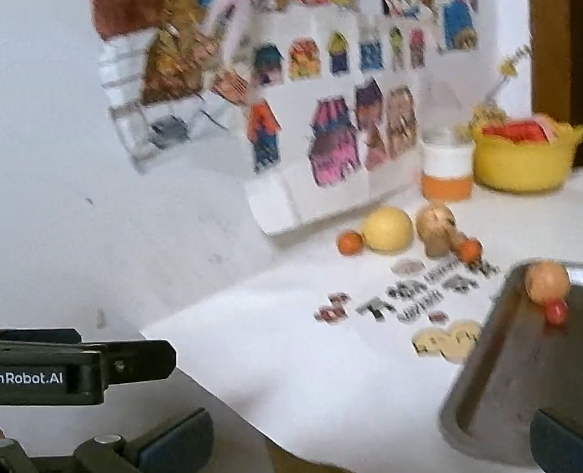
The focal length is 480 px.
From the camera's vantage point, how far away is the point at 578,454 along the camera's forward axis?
0.086 m

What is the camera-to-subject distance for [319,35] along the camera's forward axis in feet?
1.870

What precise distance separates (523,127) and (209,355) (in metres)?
0.583

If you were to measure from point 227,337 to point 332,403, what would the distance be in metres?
0.150

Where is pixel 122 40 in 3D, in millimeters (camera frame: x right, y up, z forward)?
(-168, 191, 431)

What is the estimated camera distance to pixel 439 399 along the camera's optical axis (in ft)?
1.160

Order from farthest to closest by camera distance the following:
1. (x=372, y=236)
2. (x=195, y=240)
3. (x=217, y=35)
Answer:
(x=372, y=236), (x=195, y=240), (x=217, y=35)

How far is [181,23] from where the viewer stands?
0.468m

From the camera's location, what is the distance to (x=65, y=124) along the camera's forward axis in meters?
0.423

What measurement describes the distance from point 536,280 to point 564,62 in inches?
21.34

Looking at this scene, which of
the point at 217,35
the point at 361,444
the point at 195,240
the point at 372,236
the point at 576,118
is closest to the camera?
the point at 361,444

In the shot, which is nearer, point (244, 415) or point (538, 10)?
point (244, 415)

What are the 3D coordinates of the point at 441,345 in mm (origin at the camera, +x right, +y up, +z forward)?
(133, -97, 418)

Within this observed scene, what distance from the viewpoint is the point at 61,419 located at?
1.397ft

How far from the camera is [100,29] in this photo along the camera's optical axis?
0.415 m

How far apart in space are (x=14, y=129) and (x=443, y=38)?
643mm

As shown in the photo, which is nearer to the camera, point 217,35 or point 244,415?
point 244,415

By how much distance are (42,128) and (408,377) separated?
0.398 metres

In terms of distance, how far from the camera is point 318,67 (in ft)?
1.904

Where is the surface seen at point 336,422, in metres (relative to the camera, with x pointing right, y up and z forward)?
(0.032, -0.140, 0.351)

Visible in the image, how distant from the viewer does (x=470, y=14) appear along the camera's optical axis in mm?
768

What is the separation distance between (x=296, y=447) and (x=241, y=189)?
1.048ft

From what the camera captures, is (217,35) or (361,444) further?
(217,35)
